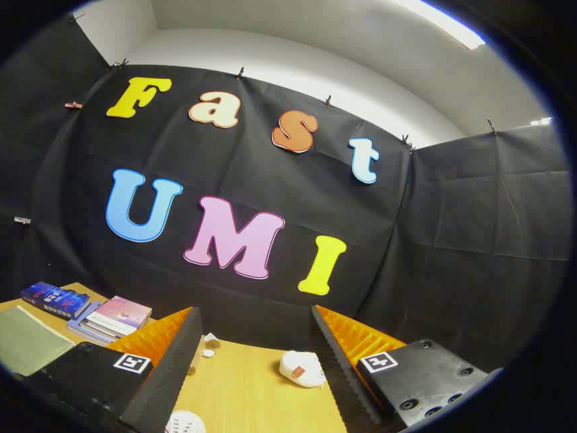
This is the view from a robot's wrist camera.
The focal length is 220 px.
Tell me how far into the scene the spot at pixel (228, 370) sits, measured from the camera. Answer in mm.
519

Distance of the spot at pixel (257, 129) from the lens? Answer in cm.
95.9

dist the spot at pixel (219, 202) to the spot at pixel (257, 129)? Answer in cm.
44.4

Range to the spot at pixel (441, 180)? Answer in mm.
986

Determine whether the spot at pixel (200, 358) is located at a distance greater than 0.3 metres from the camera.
Yes

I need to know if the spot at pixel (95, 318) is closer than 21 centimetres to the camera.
No

